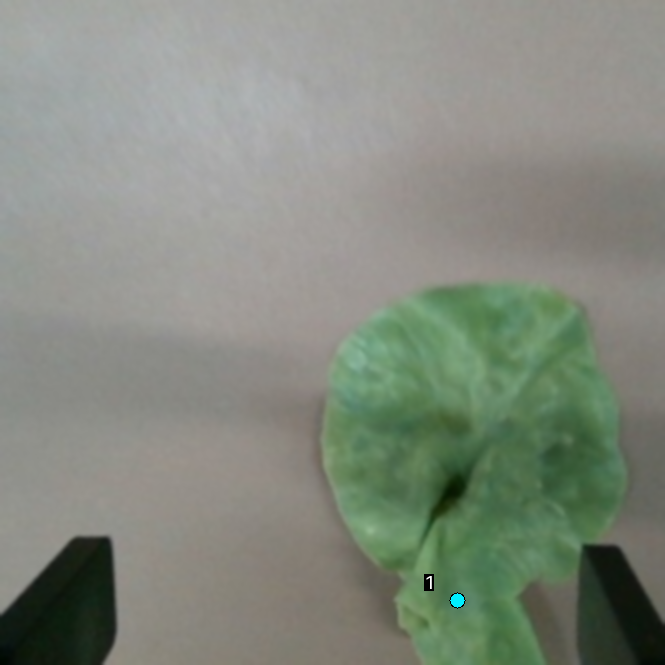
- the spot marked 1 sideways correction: right 30 mm
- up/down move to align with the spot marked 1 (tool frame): down 53 mm
